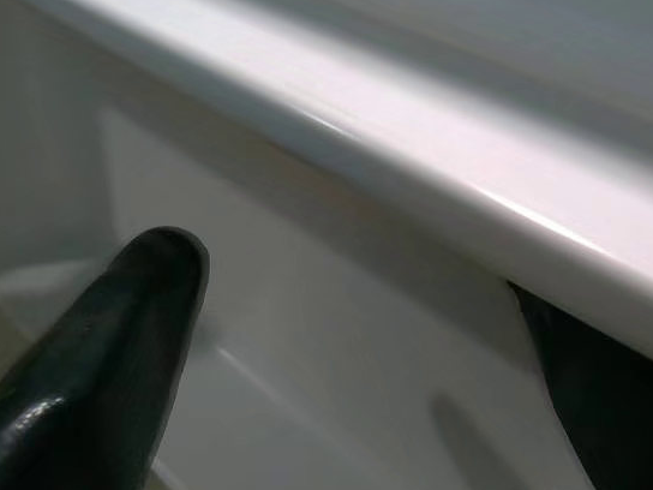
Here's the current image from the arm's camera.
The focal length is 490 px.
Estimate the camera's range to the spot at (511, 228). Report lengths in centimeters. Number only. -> 6.7
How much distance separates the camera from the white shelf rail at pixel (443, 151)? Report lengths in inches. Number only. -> 2.9
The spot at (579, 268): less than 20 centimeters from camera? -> Yep
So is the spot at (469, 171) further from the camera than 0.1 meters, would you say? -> Nope
